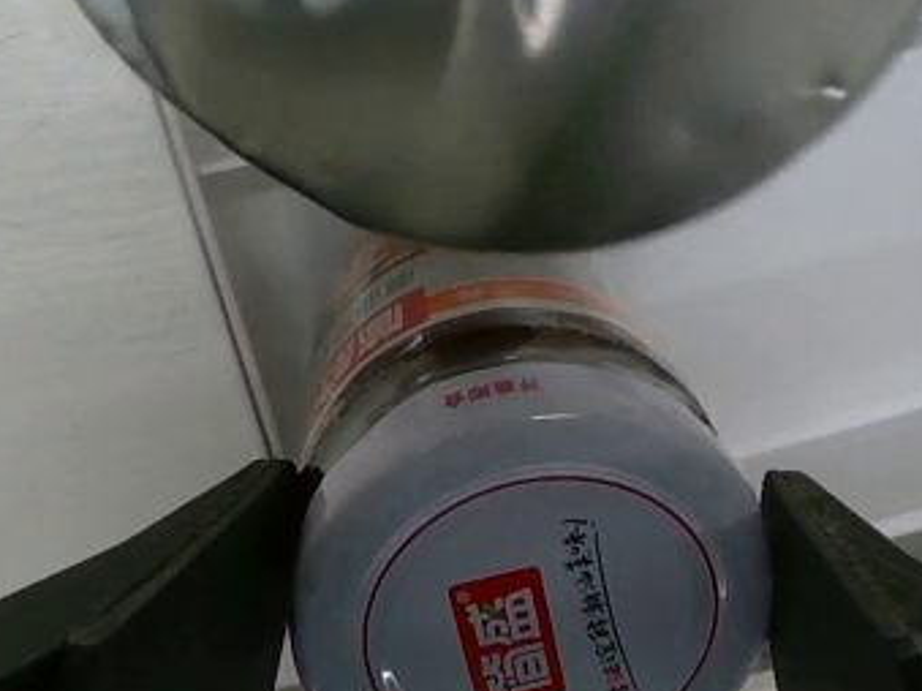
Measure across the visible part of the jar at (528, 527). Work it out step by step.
Actual size ≈ 5.5 cm
Edge pixels: (312, 513), (762, 544)
Apparent size = √((762 − 312)² + (544 − 513)²) = 451 px
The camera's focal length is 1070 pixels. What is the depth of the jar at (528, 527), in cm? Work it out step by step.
Distance from the camera = focal length × actual size / apparent size = 1070 × 5.5 / 451 = 13.0 cm
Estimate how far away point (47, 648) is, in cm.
8.2
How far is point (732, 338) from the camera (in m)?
0.246
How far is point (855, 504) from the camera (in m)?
0.236
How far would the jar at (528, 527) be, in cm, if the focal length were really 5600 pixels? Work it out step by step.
Distance from the camera = focal length × actual size / apparent size = 5600 × 5.5 / 451 = 68.3 cm
